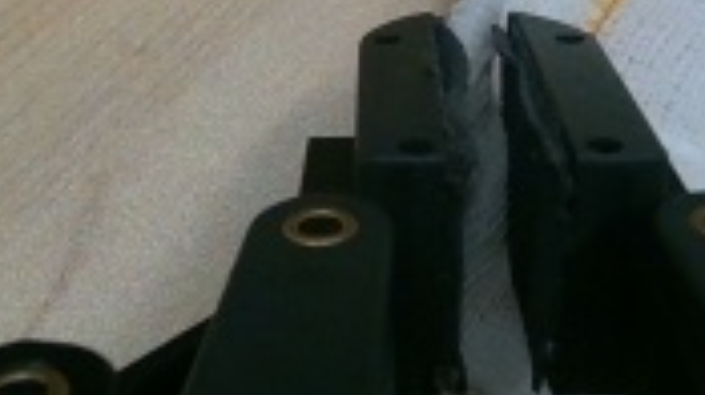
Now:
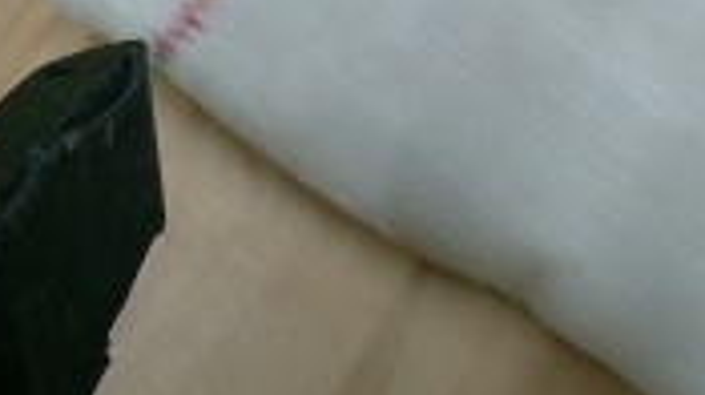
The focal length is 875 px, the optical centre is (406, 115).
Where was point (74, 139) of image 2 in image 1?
on the gripper
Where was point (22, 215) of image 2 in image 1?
on the gripper
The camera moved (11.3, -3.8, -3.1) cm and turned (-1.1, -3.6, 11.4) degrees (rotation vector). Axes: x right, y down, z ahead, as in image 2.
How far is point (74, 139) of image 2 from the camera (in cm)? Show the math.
Same point in image 1: it moves with the camera, so can't triangulate
Depth by eye ~ 8.3 cm
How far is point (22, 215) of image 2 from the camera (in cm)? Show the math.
Same point in image 1: it moves with the camera, so can't triangulate
Depth by eye ~ 7.2 cm
